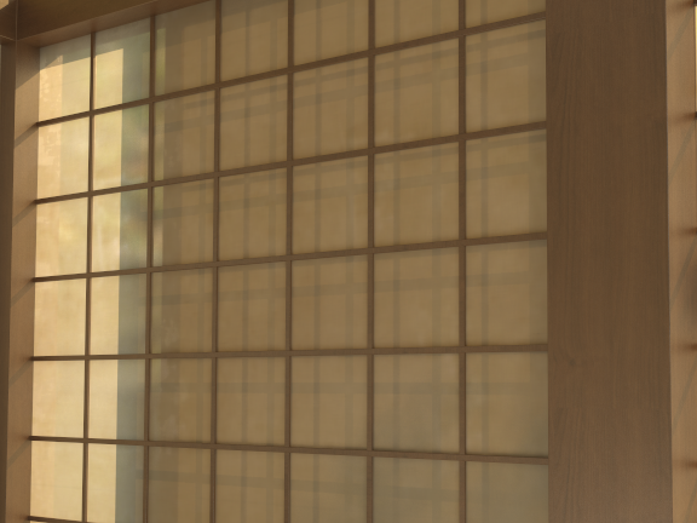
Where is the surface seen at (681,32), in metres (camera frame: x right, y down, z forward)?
(0.70, -0.48, 2.31)

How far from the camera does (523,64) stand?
8.18 ft

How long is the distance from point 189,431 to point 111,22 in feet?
4.10

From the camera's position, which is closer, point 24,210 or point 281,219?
point 281,219

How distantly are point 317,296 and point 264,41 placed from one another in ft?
2.37

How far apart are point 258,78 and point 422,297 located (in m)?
0.80

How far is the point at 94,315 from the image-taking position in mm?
3213

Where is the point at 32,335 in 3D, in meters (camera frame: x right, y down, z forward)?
(-1.00, 0.24, 3.36)

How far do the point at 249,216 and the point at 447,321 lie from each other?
676 mm

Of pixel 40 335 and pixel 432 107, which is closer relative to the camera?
pixel 432 107

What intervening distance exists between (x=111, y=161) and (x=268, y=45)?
0.64 meters

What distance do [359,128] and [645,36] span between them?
2.52ft

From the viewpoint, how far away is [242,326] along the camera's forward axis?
9.46 feet

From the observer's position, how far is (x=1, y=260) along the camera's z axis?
3.34 meters

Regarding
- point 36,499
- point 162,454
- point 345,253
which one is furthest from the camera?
point 36,499

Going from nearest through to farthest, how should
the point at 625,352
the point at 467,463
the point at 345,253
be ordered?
the point at 625,352, the point at 467,463, the point at 345,253

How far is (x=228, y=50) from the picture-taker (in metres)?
3.01

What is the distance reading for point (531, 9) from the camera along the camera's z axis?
2498 mm

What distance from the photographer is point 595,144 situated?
7.46 ft

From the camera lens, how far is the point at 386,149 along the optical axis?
105 inches

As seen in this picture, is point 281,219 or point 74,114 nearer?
point 281,219

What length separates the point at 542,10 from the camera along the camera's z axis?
2481 mm

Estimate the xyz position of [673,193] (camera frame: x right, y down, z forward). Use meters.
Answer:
(0.66, -0.14, 2.20)
